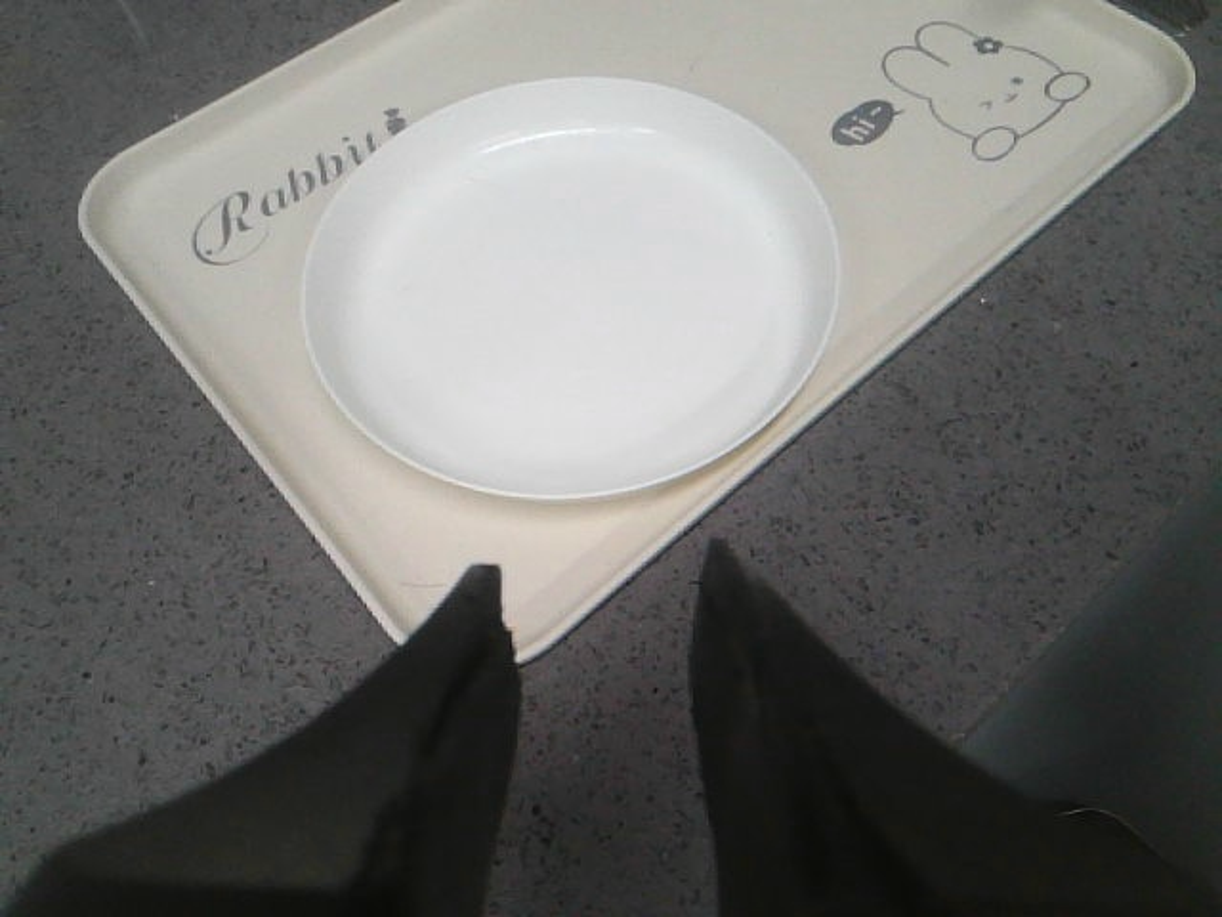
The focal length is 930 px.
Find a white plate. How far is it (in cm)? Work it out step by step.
Position in the image: (569, 285)
Endpoints: (304, 288), (837, 288)
Size in pixels = 837 − 304 = 533 px
Physical size ≈ 18.2 cm
Depth = focal length × physical size ÷ size in pixels = 930 × 18.2 ÷ 533 = 31.8 cm
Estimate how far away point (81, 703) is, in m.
0.273
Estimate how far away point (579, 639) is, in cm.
27.5
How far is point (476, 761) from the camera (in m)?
0.096
